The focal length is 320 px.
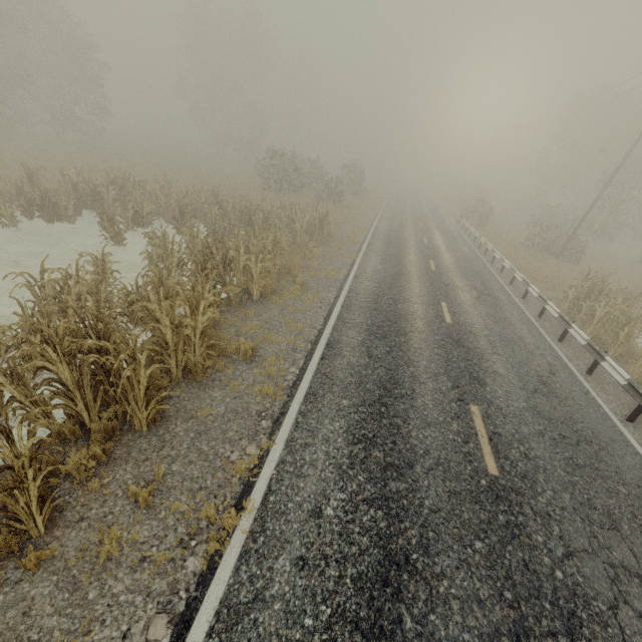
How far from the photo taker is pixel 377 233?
21.3 metres

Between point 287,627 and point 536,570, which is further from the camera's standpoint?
point 536,570

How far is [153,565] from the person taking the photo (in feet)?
12.4

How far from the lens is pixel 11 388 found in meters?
4.75

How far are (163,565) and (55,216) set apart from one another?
15077 mm

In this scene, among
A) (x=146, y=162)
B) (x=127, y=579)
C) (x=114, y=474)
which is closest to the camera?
(x=127, y=579)

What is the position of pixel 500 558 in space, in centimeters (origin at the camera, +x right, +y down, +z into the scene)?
(238, 315, 427)

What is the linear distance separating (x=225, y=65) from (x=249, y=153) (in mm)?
12601

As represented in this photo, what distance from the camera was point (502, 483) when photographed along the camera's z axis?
5.33 m

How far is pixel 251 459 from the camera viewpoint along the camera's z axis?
506 centimetres

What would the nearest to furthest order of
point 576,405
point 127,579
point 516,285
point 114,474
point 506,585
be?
1. point 127,579
2. point 506,585
3. point 114,474
4. point 576,405
5. point 516,285

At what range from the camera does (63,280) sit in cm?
796

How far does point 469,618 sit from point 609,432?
597 centimetres

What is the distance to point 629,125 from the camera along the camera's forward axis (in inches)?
1364

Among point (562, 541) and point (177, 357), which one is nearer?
point (562, 541)

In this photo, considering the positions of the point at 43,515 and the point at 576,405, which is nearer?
the point at 43,515

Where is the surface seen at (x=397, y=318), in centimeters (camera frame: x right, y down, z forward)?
(244, -8, 1022)

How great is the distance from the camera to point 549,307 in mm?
12273

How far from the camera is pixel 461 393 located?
729 cm

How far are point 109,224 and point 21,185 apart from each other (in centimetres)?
465
